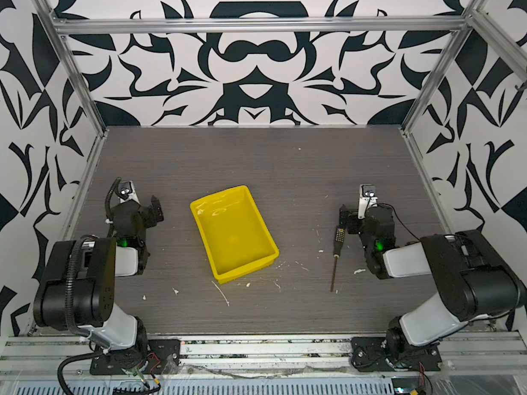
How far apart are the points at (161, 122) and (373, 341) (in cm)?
99.1
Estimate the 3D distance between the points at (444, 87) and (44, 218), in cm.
131.1
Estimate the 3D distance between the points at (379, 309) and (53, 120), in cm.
106.6
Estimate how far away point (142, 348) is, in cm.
67.3
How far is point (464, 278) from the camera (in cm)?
47.6
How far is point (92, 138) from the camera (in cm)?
126.8
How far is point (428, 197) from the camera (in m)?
1.066
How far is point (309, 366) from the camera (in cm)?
74.3
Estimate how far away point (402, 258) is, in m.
0.649
